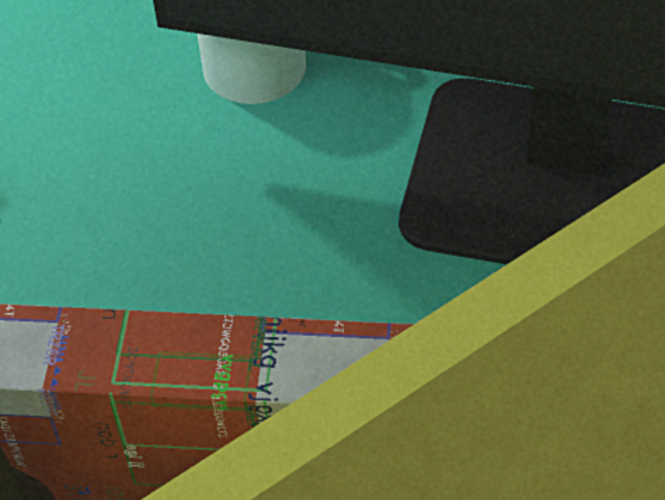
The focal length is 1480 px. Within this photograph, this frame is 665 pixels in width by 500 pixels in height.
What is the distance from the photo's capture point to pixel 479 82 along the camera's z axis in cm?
115.6

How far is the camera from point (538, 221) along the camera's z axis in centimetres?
106.8

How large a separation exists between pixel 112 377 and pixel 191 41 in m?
0.48

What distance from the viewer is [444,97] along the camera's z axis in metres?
1.15

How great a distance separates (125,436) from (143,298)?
0.25 meters

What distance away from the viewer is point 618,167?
109.7cm

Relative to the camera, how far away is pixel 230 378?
0.78 metres

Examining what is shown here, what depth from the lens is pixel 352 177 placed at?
111.3 cm

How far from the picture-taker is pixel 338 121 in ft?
3.77

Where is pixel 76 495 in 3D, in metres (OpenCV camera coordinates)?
(-0.149, 0.143, 0.871)

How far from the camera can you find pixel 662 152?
110.5 centimetres

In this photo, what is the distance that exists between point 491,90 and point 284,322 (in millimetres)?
411

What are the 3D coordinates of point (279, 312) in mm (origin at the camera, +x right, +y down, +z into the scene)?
(-37, 44, 1039)

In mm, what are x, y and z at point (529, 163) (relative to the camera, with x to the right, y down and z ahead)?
(147, -64, 1102)

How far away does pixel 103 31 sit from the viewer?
3.995 ft
